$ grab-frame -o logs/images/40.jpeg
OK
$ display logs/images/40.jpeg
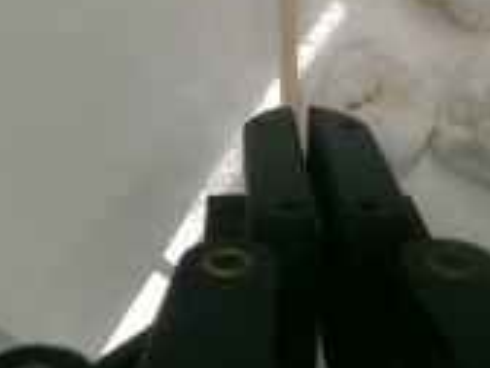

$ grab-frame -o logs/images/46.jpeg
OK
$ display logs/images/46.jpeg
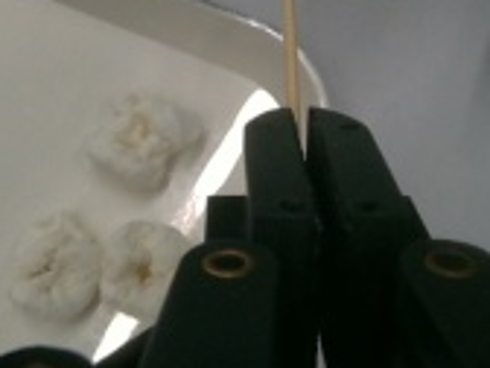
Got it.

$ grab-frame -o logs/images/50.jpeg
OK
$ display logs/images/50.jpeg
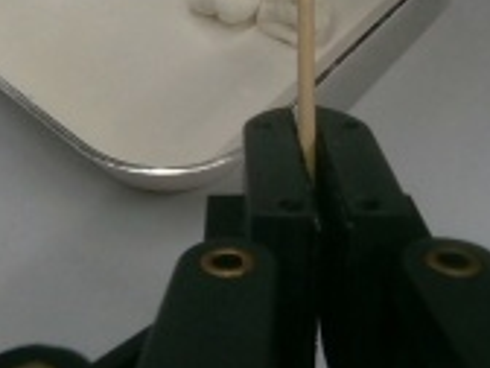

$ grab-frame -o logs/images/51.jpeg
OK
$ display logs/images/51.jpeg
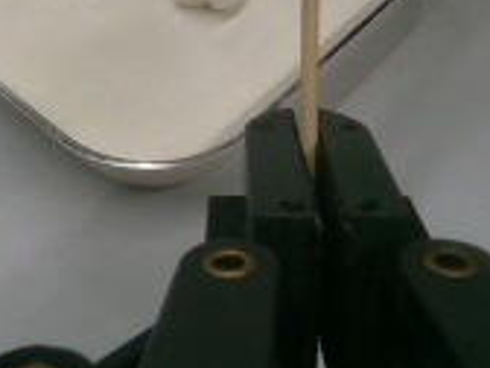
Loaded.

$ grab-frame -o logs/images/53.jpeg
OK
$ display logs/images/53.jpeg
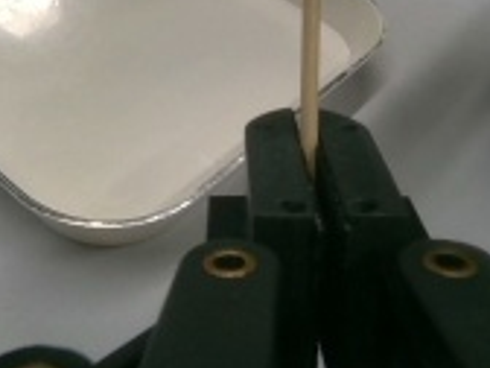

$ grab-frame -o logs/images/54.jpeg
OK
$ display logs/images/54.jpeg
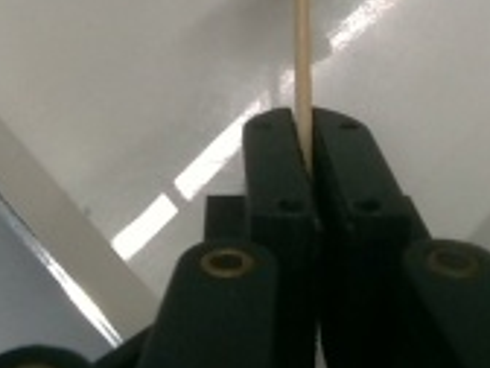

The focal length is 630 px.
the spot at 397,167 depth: 12.0 cm
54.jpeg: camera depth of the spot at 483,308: 6.3 cm
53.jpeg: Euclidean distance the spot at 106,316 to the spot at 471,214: 11.2 cm
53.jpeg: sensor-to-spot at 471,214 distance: 19.5 cm
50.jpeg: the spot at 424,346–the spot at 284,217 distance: 2.1 cm
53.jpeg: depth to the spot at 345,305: 7.9 cm
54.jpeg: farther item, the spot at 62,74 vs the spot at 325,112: The spot at 62,74
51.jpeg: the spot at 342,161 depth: 8.7 cm
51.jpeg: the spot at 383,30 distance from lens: 19.9 cm
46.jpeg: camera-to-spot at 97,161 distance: 15.6 cm
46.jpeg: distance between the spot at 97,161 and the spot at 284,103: 5.0 cm
